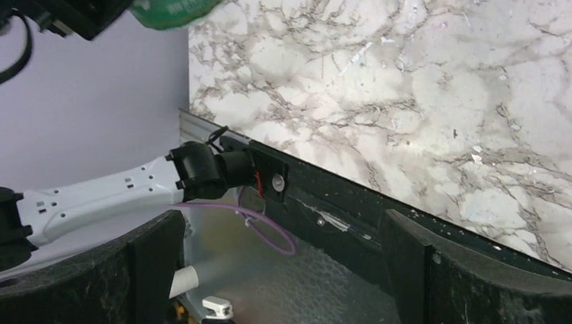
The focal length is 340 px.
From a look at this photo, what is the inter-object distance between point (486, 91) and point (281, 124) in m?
0.30

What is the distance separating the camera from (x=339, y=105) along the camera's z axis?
0.45 m

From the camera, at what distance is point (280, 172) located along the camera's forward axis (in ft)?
1.82

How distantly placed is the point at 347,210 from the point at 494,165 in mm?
200

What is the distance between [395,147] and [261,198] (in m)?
0.29

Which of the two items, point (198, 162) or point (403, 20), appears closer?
point (403, 20)

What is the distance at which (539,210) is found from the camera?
0.960 feet

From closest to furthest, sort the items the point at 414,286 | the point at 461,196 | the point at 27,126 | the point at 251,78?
the point at 414,286 < the point at 461,196 < the point at 251,78 < the point at 27,126

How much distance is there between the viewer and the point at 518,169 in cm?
30.1

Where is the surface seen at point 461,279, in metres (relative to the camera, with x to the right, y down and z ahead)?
(0.041, 0.028, 0.078)

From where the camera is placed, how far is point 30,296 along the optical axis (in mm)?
63

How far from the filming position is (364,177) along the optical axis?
0.43 meters

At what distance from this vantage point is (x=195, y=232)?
86.8 cm

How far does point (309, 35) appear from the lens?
0.47 m

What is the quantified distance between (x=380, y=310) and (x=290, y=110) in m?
0.31

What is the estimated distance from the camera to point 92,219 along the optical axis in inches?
17.88

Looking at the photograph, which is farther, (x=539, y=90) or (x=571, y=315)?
(x=539, y=90)

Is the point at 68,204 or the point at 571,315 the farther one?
the point at 68,204

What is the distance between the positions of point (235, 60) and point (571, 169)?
0.51 metres

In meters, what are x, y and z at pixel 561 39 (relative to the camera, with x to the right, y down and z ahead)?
(0.219, -0.097, 0.266)

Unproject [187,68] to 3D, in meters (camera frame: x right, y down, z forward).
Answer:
(-0.226, -0.214, 0.800)

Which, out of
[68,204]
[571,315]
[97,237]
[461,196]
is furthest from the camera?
[97,237]

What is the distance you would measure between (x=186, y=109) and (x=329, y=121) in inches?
18.32
